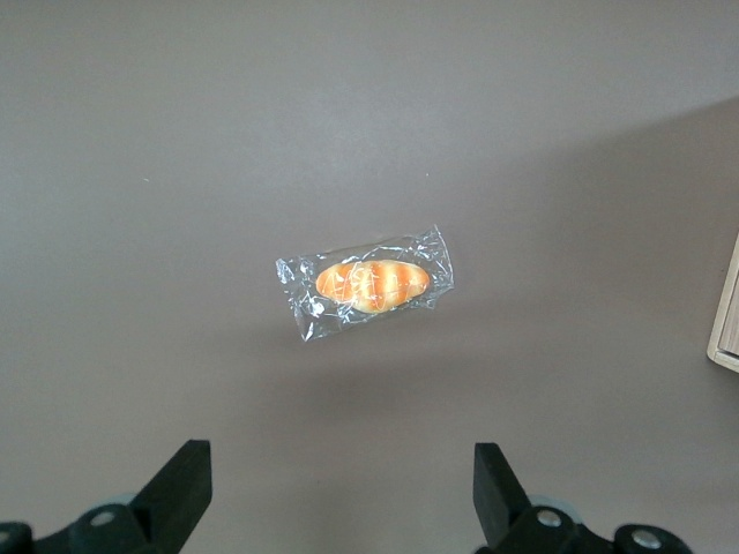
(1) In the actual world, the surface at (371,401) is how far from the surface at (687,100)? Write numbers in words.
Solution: Five hundred twenty millimetres
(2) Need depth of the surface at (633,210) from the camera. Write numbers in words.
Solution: Five hundred thirty-nine millimetres
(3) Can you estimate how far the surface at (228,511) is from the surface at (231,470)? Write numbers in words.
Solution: Fifty-nine millimetres
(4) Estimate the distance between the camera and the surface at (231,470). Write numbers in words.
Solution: Five hundred seventy-four millimetres
